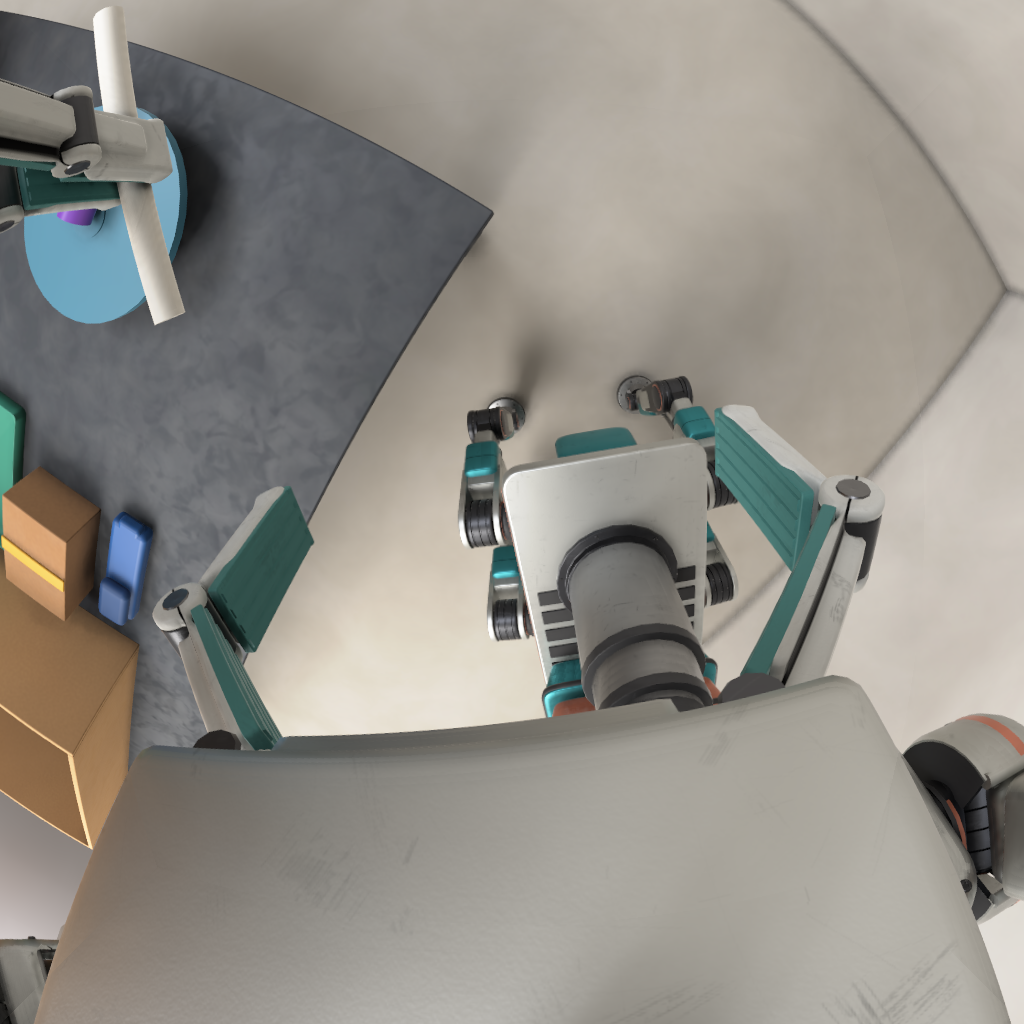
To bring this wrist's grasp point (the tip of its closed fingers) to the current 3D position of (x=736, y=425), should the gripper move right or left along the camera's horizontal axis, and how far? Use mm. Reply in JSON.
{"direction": "right", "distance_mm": 71}

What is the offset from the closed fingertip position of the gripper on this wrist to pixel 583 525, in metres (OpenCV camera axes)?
(0.110, 0.032, 0.603)

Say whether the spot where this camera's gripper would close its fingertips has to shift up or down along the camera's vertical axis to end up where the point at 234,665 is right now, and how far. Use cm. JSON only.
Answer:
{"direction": "down", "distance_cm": 4.6}

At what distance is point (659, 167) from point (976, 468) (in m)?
1.110

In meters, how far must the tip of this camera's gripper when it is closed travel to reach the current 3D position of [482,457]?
0.734

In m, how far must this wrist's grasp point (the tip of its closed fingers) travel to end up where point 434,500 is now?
1.231

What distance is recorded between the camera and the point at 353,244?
400 mm

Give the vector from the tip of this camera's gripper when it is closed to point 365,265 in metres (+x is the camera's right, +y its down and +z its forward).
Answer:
(-0.124, -0.202, 0.238)

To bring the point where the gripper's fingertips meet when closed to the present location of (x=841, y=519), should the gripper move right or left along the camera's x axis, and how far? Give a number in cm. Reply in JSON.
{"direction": "right", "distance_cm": 7.5}

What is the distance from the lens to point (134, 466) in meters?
0.500

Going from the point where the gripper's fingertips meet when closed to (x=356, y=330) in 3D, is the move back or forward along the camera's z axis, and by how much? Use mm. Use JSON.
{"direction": "forward", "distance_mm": 268}

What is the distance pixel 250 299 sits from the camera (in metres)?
0.419

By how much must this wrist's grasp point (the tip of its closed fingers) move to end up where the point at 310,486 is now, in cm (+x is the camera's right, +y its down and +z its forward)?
(-20.6, -1.5, 34.7)

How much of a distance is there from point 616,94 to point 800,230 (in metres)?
0.543

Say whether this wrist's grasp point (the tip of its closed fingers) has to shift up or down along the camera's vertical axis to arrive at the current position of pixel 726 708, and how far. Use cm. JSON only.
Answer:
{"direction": "down", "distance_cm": 3.3}

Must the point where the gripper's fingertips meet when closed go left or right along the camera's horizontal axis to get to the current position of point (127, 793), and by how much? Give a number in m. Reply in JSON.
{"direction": "left", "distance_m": 0.047}

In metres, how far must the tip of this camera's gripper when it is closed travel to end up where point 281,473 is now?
0.414

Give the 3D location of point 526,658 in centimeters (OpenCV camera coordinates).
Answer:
(4.8, 48.4, 169.1)

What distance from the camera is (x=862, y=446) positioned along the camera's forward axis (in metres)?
1.307

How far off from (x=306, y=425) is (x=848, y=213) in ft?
4.380
